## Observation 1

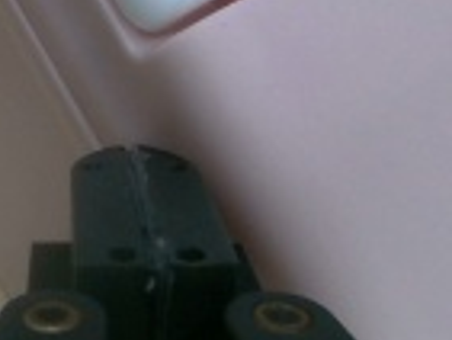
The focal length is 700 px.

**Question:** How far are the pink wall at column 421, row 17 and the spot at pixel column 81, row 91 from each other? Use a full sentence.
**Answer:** The pink wall at column 421, row 17 and the spot at pixel column 81, row 91 sit about 51 mm from each other.

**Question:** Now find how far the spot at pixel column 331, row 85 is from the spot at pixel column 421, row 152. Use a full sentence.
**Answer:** In the real scene, the spot at pixel column 421, row 152 and the spot at pixel column 331, row 85 are separated by 16 mm, point to point.

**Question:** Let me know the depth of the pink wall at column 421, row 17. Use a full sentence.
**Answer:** The distance between the lens and the pink wall at column 421, row 17 is 110 mm.

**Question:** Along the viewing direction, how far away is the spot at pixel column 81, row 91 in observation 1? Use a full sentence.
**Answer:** The spot at pixel column 81, row 91 in observation 1 has a depth from the camera of 108 mm.

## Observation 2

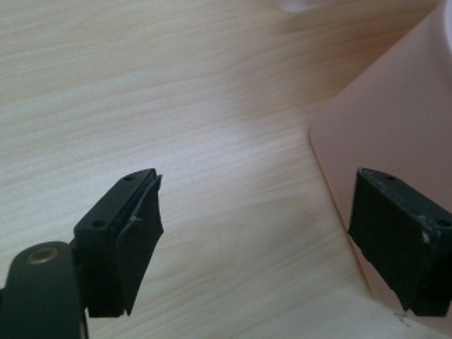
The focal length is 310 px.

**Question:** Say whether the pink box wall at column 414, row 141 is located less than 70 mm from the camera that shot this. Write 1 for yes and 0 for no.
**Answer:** 0

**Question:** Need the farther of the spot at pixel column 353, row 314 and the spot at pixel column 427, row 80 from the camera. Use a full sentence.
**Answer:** As for the spot at pixel column 353, row 314 and the spot at pixel column 427, row 80, the farther away is the spot at pixel column 353, row 314.

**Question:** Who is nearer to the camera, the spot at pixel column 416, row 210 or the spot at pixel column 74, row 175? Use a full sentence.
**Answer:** Between the spot at pixel column 416, row 210 and the spot at pixel column 74, row 175, the one closer to the camera is the spot at pixel column 416, row 210.

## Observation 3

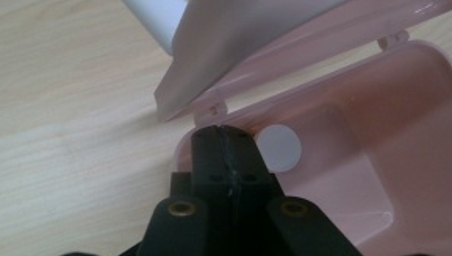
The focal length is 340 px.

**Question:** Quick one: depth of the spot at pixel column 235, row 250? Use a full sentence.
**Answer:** Along the camera's viewing axis, the spot at pixel column 235, row 250 is 84 mm out.

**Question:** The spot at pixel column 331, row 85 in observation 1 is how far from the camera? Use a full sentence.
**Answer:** Relative to the camera, the spot at pixel column 331, row 85 in observation 1 sits at a depth of 101 mm.

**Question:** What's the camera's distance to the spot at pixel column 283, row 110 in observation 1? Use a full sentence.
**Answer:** The spot at pixel column 283, row 110 in observation 1 is at a depth of 97 mm.

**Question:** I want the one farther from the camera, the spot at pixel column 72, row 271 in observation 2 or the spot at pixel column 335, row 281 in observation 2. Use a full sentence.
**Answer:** Between the spot at pixel column 72, row 271 in observation 2 and the spot at pixel column 335, row 281 in observation 2, the greater distance from the camera belongs to the spot at pixel column 335, row 281 in observation 2.

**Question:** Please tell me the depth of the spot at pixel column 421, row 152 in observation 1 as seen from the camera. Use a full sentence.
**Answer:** The range from the camera to the spot at pixel column 421, row 152 in observation 1 is 106 mm.

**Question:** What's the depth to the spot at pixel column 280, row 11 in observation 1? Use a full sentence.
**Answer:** The spot at pixel column 280, row 11 in observation 1 has a depth from the camera of 98 mm.

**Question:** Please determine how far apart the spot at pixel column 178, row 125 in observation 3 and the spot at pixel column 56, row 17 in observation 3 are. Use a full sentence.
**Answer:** The spot at pixel column 178, row 125 in observation 3 and the spot at pixel column 56, row 17 in observation 3 are 163 mm apart.

